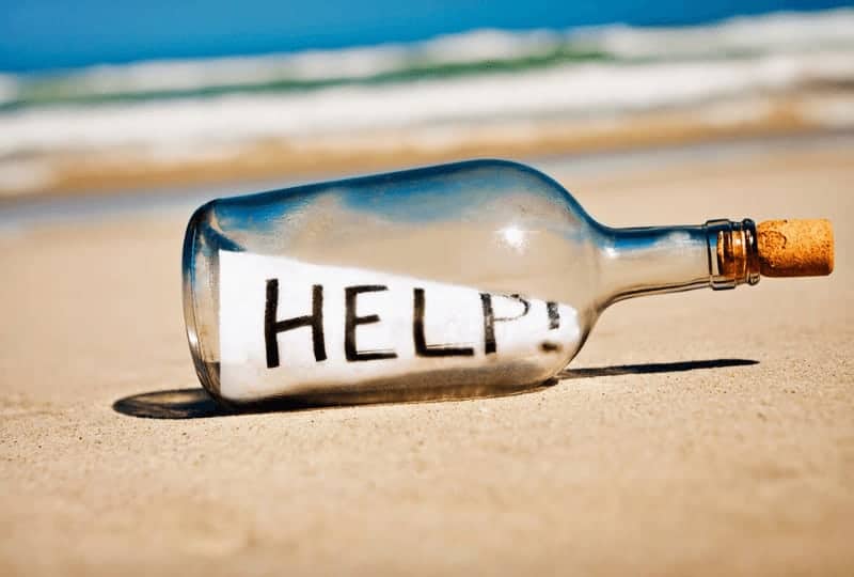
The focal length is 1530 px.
The clear glass bottle located at (423,284) — depth, in cm? Roughly is fine. Reply in plain English.
63cm, roughly.

distance from camera to the point at (512,217), in cm? Roughly is fine. Reply in plain English.
It's roughly 63cm from the lens.

What's the camera's distance to the cork stopper, in cm? Roughly is fine. Reply in plain English.
Estimated at 64cm.

For this image, is the rolled paper note located at (376,331) less than 30cm away from the camera?
no

How distant is the bottle neck located at (677,259) from the rolled paper note located at (376,331), in cm? Roughly is fine. Reply in plain English.
Around 13cm, point to point.

Checking: how far is the point at (696,266) from my camera right now, in cm? Roughly is fine. Reply in plain English.
Around 65cm.

What's the camera depth reading for the bottle neck, in cm? Roughly is fine. Reply in plain English.
Around 65cm.

